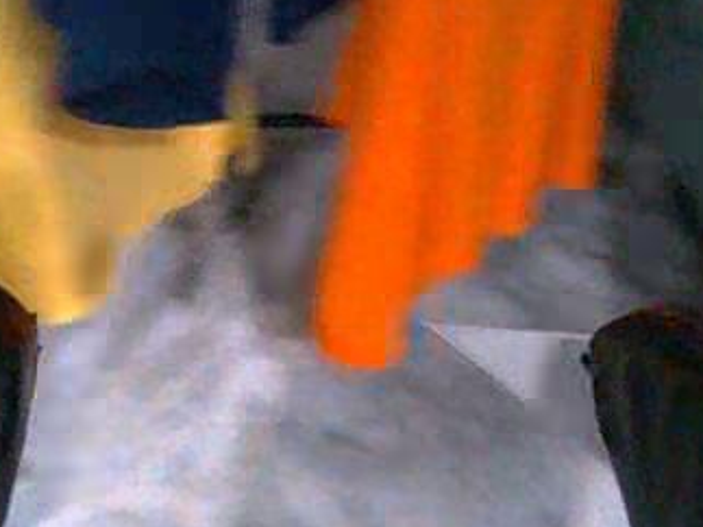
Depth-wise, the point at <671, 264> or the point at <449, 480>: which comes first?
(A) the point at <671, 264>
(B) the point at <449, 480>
B
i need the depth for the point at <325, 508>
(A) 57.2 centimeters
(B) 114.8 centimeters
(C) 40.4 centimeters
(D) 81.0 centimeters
D
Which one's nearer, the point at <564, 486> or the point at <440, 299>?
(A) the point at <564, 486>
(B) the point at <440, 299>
A
